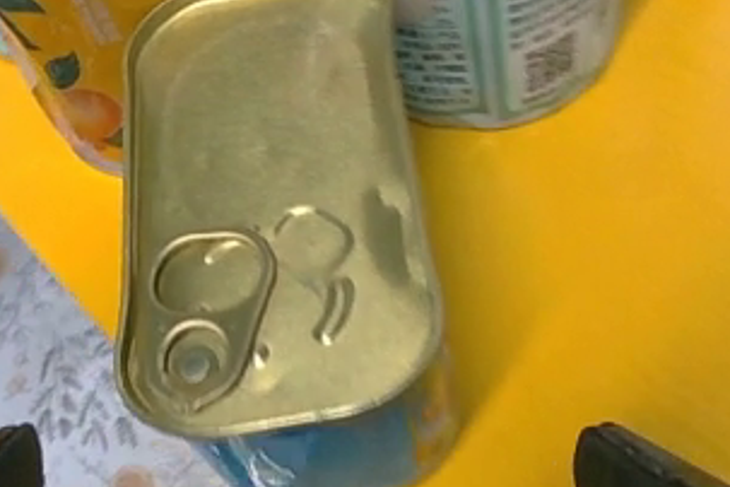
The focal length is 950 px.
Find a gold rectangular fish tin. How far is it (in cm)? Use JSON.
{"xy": [283, 321], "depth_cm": 15.6}
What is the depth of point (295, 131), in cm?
17.2
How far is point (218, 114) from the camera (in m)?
0.177
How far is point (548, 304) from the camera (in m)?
0.200
